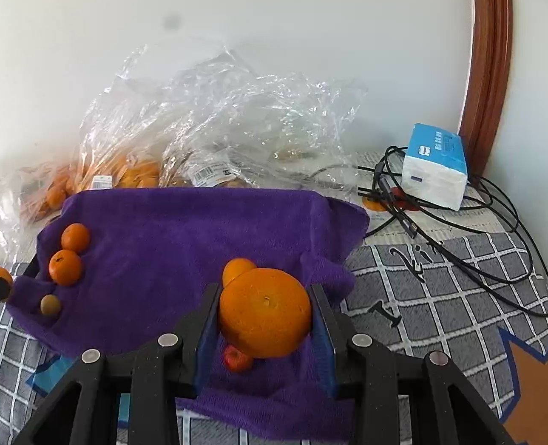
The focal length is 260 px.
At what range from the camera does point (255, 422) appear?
12.7 cm

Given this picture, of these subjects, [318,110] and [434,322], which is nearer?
[434,322]

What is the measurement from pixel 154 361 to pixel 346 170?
31.6cm

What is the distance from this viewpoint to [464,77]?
0.324 m

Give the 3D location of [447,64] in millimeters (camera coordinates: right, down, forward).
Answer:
(300, -270, 314)

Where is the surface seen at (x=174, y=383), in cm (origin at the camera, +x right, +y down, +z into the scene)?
(-2.9, 4.7, 6.2)

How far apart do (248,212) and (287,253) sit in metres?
0.063

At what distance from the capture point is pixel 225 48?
1.015 ft

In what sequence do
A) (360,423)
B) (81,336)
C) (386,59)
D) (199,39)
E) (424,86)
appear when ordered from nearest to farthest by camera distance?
(360,423), (81,336), (199,39), (386,59), (424,86)

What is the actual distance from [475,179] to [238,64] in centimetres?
42.7

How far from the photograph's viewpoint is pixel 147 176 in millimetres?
336

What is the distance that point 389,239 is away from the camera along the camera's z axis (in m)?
0.261

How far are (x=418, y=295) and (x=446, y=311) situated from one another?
32mm

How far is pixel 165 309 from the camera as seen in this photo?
0.686 feet

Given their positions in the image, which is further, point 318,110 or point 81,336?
point 318,110

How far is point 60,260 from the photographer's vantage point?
0.209 meters

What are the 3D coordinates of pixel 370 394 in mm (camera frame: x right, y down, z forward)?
(25, 44, 54)

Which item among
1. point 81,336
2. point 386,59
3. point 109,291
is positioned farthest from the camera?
point 386,59

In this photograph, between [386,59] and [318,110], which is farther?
[386,59]

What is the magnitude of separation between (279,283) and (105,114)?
378mm

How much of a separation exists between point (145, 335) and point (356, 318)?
0.178 meters

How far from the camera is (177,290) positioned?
8.79 inches

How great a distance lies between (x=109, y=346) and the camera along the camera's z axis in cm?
17.9
